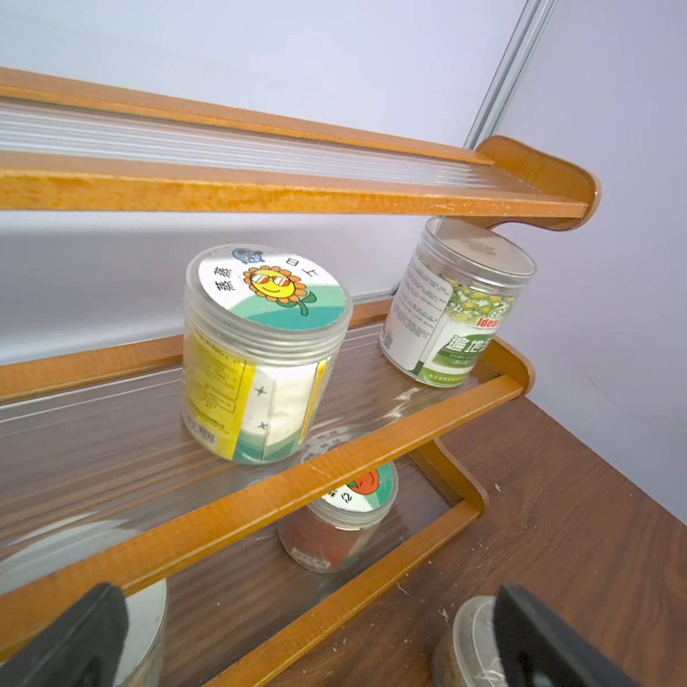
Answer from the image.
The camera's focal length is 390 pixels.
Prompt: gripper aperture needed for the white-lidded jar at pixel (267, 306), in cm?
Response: The white-lidded jar at pixel (267, 306): about 7.5cm.

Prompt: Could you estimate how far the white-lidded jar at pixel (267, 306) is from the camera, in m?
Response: I'd estimate 0.180m.

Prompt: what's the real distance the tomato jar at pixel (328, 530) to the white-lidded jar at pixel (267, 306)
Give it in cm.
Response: Roughly 18.1cm in a straight line.

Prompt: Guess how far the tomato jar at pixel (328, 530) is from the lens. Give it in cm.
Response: The camera is 28.7cm from the tomato jar at pixel (328, 530).

